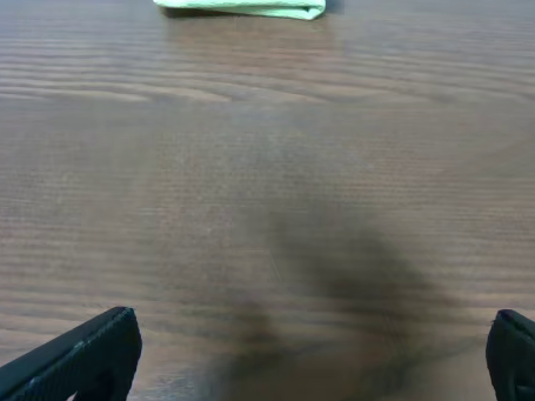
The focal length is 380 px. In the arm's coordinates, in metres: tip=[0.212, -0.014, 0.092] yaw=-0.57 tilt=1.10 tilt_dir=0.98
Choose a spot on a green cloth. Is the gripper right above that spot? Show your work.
Green cloth: pixel (300, 8)
Spot straight below the gripper: (296, 396)
Offset right in the image ~ -0.007 m
Offset up in the image ~ 0.323 m
Image right, in the arm's axes = (cos(yaw), sin(yaw)) = (cos(-0.57), sin(-0.57)) = (0.842, -0.540)
Image up, in the arm's axes = (-sin(yaw), cos(yaw)) = (0.540, 0.842)
Move = offset right * image right + offset up * image up = -0.007 * (0.842, -0.540) + 0.323 * (0.540, 0.842) = (0.169, 0.276) m
New position = tip + move = (0.212, -0.014) + (0.169, 0.276) = (0.381, 0.262) m
Length of the move = sqrt(0.169**2 + 0.276**2) = 0.324 m
Lined up (within 0.02 m)? 0.324 >= 0.02, so no
